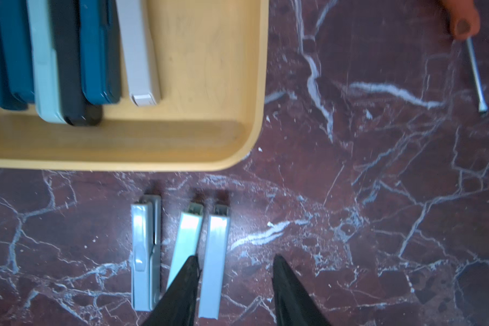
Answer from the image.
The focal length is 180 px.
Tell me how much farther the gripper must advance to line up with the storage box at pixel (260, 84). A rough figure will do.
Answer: 0.13 m
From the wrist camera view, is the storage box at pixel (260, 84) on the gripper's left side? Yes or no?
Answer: No
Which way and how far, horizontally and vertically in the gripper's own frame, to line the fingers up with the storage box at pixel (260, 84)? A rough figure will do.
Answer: 0.02 m to the right; 0.07 m up
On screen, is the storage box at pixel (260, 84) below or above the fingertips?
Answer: Above
